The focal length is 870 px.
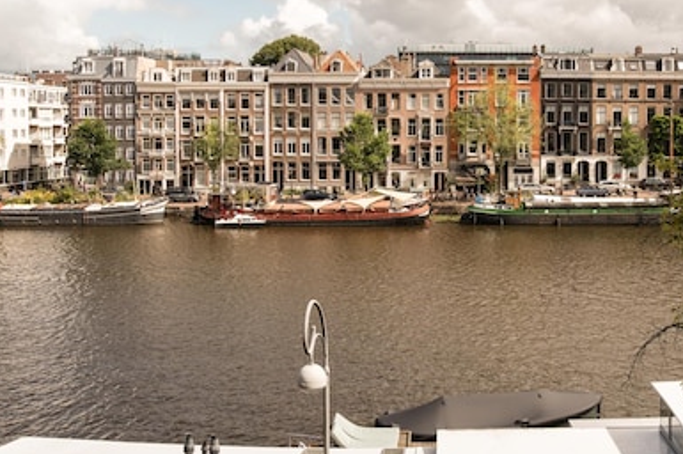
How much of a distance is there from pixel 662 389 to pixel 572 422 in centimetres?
345

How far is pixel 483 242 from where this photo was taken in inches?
2469

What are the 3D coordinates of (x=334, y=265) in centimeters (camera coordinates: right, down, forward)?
(-42, 231, 5366)

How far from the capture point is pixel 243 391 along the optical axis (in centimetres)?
3033

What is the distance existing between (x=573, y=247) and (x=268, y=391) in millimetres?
34639

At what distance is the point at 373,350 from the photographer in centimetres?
3449

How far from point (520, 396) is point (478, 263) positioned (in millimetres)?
29228

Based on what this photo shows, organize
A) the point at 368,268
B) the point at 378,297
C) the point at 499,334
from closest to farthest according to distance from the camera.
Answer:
the point at 499,334 → the point at 378,297 → the point at 368,268

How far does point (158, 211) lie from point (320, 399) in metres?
50.8

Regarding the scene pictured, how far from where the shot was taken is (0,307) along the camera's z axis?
43990mm

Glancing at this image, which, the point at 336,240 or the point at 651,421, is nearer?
the point at 651,421

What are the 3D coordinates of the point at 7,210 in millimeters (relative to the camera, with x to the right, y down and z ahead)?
(-29535, -1533, 78304)

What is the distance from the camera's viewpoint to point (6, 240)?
225 feet

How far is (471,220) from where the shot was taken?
73.9m

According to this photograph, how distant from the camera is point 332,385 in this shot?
3048 cm

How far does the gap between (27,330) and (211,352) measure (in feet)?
32.5

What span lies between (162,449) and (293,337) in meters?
17.4

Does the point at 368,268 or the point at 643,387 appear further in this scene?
the point at 368,268

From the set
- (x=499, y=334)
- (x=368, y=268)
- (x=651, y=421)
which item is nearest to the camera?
(x=651, y=421)

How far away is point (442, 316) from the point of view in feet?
131

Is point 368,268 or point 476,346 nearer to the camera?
point 476,346

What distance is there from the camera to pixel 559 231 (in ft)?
223

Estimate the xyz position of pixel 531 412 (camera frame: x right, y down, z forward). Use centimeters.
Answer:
(515, 502, 2389)
